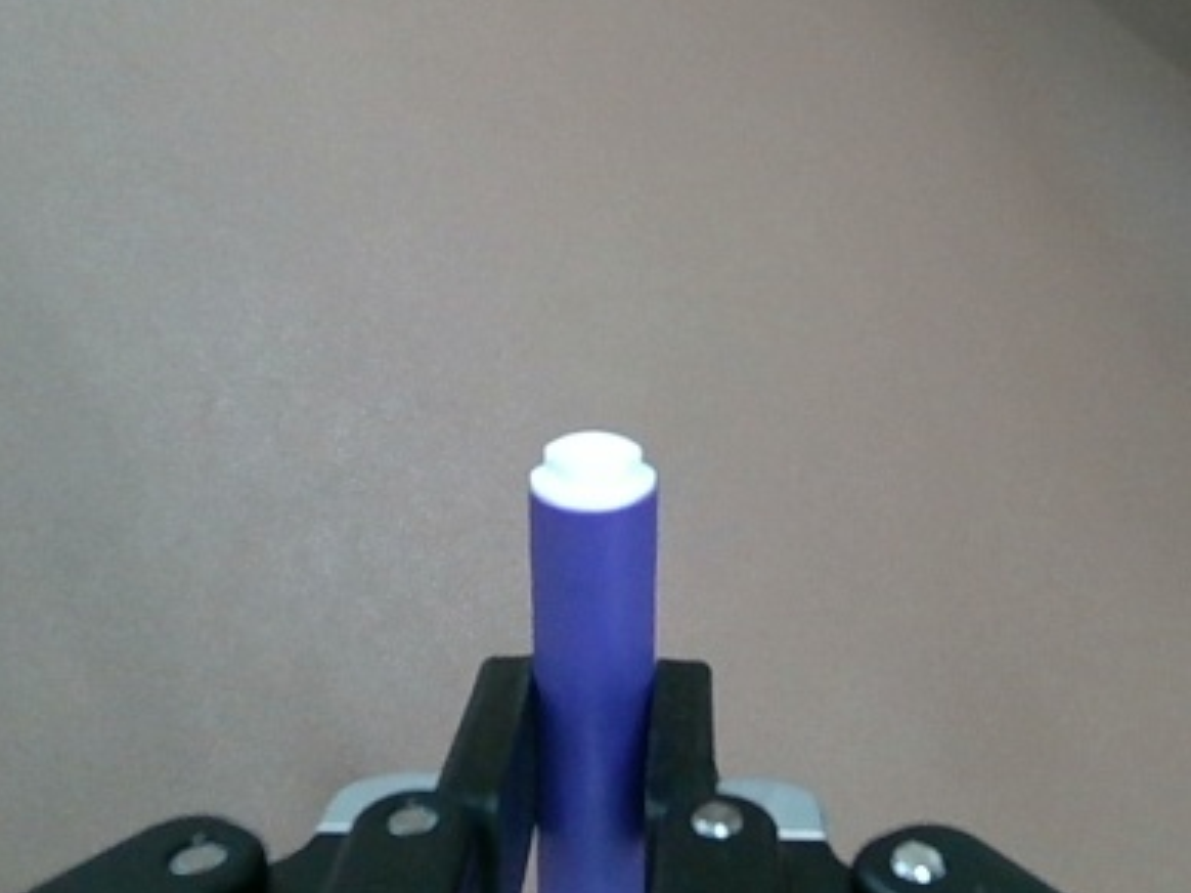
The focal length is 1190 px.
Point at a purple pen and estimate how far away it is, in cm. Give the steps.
Pixel: (590, 661)
Opposite edges: (541, 719), (646, 719)
Apparent span = 646 - 541 = 105 px
Actual span ≈ 1.3 cm
Depth = focal length × actual span / apparent span = 1190 × 1.3 / 105 = 14.7 cm
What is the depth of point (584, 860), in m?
0.15
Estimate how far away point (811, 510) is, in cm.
32.0
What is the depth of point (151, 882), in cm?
10.6
